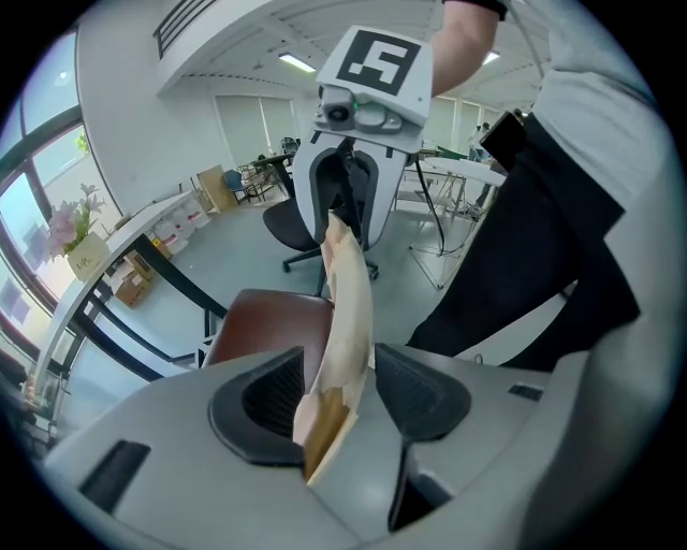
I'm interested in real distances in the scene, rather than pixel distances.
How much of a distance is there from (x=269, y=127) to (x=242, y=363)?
5622mm

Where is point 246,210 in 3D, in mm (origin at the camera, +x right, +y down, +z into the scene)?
(-1513, -954, 2288)

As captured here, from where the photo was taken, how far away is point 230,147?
2.572 metres

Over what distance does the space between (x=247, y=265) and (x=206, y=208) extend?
218.2 centimetres

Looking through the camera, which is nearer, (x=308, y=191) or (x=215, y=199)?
(x=308, y=191)

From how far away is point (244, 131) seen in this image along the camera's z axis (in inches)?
108.35

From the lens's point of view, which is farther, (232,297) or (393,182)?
(232,297)

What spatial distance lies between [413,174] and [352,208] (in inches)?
47.00

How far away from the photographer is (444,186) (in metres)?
1.578

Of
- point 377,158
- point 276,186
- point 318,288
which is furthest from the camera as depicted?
point 276,186

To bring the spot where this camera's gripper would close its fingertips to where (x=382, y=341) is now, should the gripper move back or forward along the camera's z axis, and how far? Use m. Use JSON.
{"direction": "forward", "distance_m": 0.636}

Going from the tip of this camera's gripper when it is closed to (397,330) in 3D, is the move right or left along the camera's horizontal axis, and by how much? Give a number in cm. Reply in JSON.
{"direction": "right", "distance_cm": 28.3}

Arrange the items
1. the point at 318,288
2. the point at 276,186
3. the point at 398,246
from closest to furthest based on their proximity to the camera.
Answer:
the point at 318,288
the point at 398,246
the point at 276,186

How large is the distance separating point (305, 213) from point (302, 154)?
61 millimetres

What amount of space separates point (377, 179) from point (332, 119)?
0.070m

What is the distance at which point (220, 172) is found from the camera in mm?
2452

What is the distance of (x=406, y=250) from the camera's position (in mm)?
1184

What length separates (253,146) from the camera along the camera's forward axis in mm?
3210

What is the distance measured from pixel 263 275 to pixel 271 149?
4.693 metres

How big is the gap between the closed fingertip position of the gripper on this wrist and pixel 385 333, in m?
0.750

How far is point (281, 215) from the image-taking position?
82.9 centimetres

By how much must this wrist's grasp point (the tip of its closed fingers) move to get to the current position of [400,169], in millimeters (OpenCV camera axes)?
(45, -142, 15)

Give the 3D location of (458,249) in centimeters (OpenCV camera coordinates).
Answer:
(98.4, -16.6, 117.1)

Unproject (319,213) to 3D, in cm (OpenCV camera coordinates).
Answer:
(-2.0, -5.3, 14.6)

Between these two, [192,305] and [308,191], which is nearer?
[308,191]

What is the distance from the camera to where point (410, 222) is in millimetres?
1455

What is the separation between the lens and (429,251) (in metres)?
1.153
